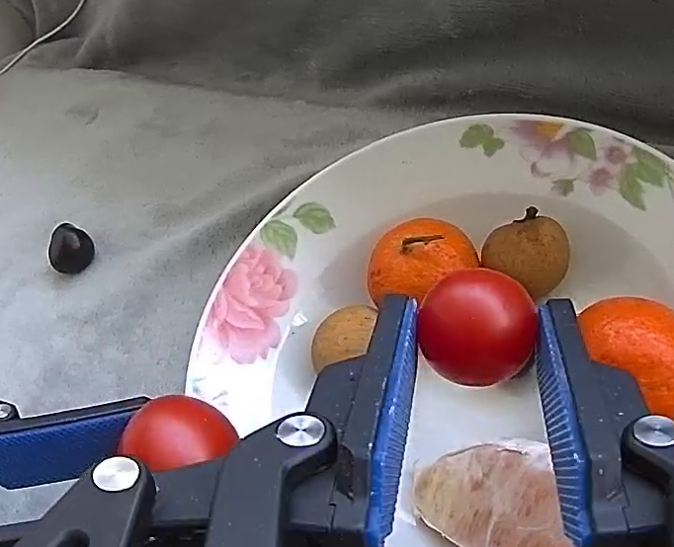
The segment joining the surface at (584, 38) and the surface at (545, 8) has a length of 2.0 centimetres.
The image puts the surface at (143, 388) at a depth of 23.8 centimetres.
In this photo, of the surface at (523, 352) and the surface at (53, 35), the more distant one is the surface at (53, 35).
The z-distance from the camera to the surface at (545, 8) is 21.2 centimetres.
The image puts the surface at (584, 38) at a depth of 21.3 centimetres.
